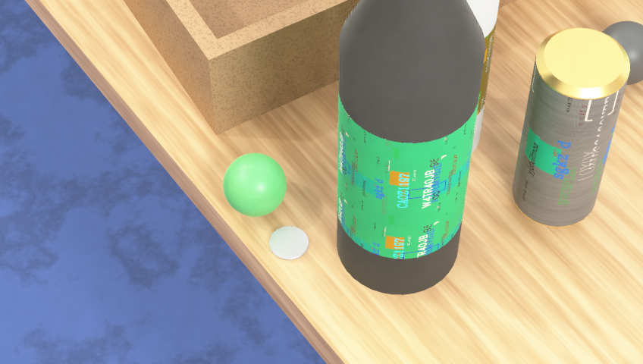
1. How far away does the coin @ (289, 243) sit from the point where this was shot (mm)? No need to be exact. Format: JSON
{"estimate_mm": 886}
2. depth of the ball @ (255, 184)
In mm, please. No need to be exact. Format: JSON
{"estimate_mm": 870}
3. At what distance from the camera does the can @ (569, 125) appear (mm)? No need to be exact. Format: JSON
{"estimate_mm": 809}
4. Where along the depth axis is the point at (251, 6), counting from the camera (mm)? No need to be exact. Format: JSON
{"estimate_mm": 1004}
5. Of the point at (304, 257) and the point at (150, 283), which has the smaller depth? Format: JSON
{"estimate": "point at (304, 257)"}
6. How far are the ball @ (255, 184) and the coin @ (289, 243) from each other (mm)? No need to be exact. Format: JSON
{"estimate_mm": 45}
